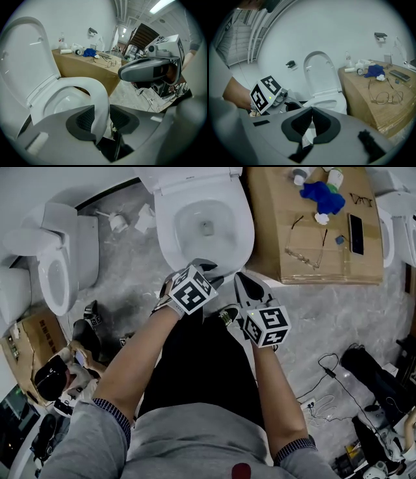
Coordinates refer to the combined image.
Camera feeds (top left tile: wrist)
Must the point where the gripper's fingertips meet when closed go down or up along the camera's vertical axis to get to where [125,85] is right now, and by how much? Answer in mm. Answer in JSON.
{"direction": "down", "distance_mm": 67}

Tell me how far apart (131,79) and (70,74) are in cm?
42.5

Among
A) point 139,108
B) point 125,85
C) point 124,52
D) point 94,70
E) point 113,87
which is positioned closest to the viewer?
point 94,70

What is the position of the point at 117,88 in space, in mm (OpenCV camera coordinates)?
(377, 165, 1130)

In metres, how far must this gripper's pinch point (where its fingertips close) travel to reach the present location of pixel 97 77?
0.203

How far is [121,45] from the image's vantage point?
13.999 ft

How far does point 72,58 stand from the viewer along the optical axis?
0.279m

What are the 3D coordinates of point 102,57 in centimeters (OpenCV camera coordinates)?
(1.1, -23.4, 45.2)

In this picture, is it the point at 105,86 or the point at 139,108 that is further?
the point at 139,108

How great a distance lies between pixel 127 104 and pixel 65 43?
1331 millimetres

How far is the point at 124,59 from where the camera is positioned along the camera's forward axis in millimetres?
2735

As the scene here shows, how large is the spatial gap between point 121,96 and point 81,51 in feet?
3.388

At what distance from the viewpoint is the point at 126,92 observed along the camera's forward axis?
3.603 feet

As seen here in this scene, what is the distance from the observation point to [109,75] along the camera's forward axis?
0.861 ft

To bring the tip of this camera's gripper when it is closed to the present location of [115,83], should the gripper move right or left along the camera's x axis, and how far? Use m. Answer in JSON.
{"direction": "right", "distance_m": 0.074}

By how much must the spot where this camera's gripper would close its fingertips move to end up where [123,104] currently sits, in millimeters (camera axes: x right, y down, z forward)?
(414, 393, 732)

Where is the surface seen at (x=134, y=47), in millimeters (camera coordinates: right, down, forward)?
(2195, -2299, 2564)

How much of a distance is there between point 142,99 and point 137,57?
6.188ft

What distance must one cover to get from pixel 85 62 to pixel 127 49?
4.409 meters

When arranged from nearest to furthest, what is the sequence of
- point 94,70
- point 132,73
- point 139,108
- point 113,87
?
point 132,73, point 94,70, point 113,87, point 139,108

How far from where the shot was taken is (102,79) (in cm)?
29.0

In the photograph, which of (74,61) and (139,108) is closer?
(74,61)

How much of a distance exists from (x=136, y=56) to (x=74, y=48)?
9.075 feet

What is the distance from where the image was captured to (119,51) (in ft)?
15.469

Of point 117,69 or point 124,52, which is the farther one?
point 124,52

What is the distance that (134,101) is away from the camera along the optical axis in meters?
0.947

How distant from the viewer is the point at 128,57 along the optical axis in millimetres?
2962
